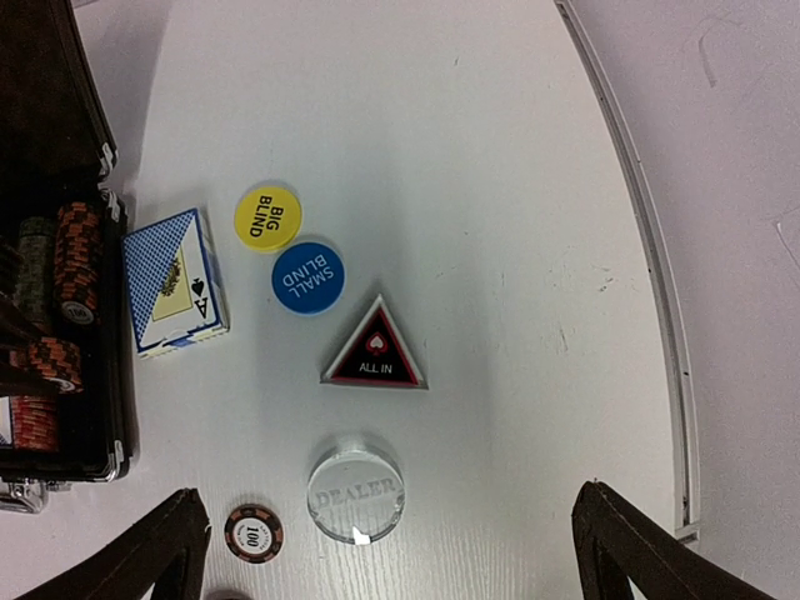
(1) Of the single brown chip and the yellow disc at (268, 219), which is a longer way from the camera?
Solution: the yellow disc
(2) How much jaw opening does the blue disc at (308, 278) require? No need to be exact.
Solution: 50 millimeters
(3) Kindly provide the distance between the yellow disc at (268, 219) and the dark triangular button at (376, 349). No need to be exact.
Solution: 121 millimeters
